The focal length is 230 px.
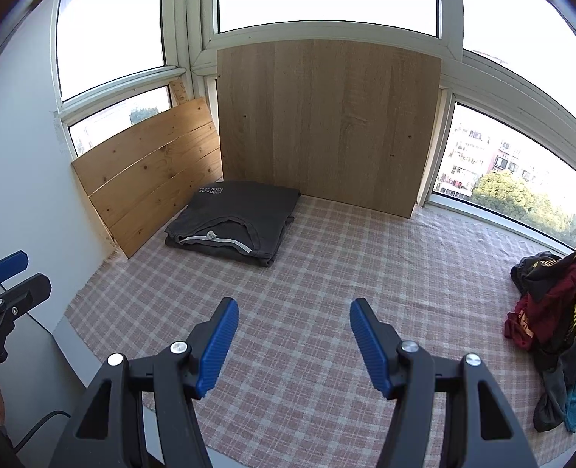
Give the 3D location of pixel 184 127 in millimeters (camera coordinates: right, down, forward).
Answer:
(-335, -347, 640)

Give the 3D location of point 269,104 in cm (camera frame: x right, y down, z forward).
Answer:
(-5.2, -35.6, 56.7)

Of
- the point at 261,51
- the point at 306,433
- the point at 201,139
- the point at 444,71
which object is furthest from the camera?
the point at 201,139

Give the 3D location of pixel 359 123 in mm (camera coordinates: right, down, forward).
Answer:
(177, -277, 511)

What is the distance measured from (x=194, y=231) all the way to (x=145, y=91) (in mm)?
511

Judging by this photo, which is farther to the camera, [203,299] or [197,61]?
[197,61]

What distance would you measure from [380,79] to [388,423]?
694 mm

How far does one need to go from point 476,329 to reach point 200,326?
51.5cm

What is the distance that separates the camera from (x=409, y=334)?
35.7cm

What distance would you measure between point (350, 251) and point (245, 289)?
24.8 cm

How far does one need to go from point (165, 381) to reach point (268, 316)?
1.189ft

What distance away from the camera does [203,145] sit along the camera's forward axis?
0.718m

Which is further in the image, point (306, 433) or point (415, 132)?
point (415, 132)

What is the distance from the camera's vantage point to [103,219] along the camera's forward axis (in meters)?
0.449

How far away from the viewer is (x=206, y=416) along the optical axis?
0.264 metres

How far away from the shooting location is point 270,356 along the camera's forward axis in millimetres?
348

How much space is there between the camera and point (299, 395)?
296 millimetres

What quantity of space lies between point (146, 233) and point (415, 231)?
29.15 inches

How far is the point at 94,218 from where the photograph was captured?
465 millimetres

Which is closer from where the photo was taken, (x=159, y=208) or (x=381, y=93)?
(x=381, y=93)

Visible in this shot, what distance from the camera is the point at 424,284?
0.433m

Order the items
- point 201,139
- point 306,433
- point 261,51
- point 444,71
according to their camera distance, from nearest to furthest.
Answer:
1. point 306,433
2. point 444,71
3. point 261,51
4. point 201,139

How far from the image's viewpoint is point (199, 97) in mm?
684
